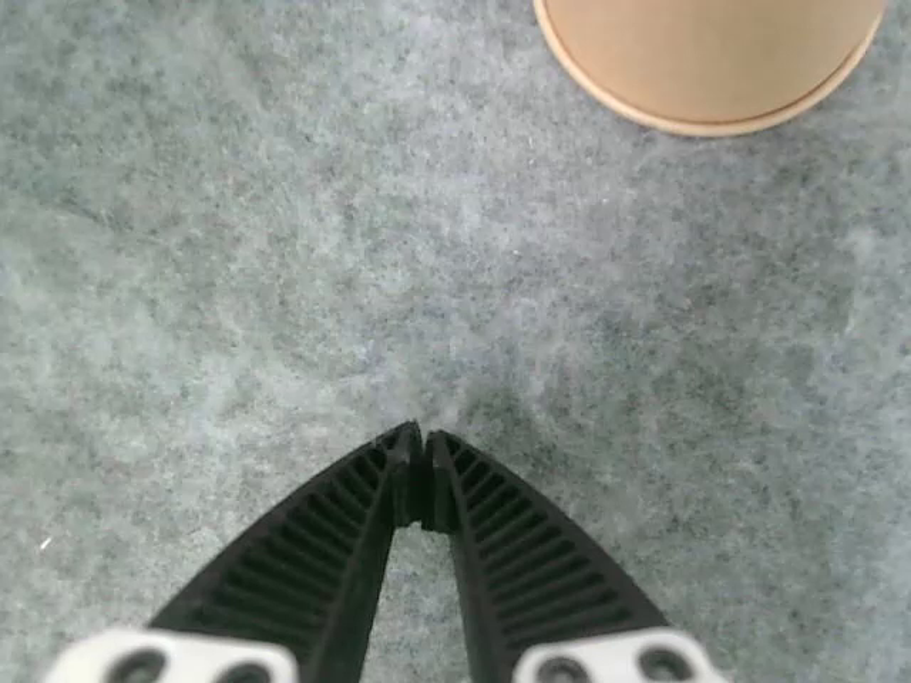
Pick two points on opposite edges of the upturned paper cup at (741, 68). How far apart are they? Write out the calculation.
Actual span ≈ 6.1 cm
Opposite edges: (565, 68), (853, 68)
Span in pixels = 853 − 565 = 288 px
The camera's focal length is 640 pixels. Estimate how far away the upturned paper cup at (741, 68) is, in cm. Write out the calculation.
Depth = focal length × actual span / span in pixels = 640 × 6.1 / 288 = 13.6 cm
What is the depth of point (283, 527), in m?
0.096
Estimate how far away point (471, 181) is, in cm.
14.1
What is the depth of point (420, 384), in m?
0.137
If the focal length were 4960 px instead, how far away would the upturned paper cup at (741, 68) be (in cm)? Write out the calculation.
Depth = focal length × actual span / span in pixels = 4960 × 6.1 / 288 = 105.1 cm
